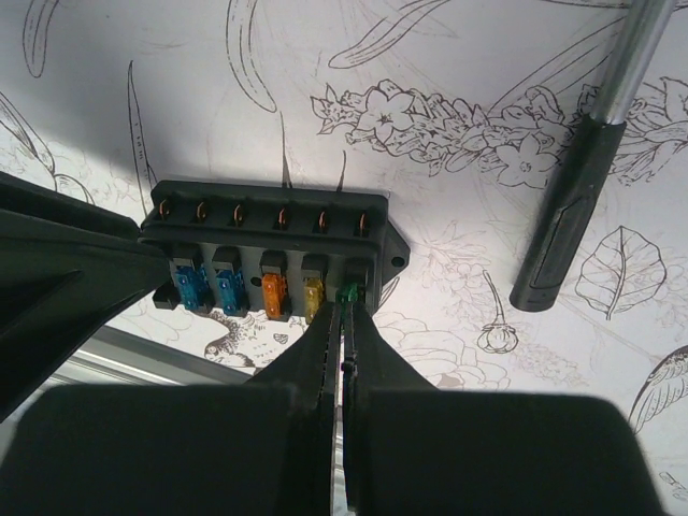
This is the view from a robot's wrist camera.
pixel 448,129 camera range:
143mm
sensor-to-pixel 191,277 distance:
157mm
which farther pixel 204,132 vs pixel 60,297:
pixel 204,132
